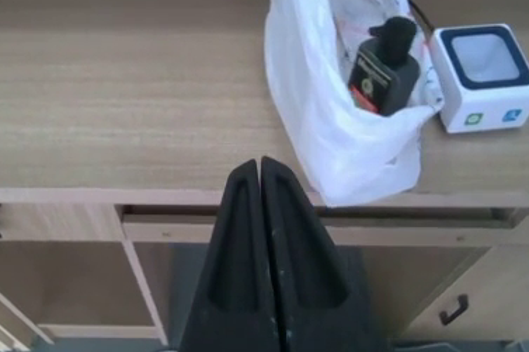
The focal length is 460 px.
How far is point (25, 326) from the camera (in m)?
1.065
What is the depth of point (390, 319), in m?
1.041
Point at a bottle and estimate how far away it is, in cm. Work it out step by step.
Pixel: (386, 68)
Opposite edges: (356, 55), (418, 74)
Size in the image = √((418 - 356)² + (74 - 55)²) = 65 px
True size ≈ 6.5 cm
Depth = focal length × true size / size in the image = 460 × 6.5 / 65 = 46.0 cm
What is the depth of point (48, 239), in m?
0.627
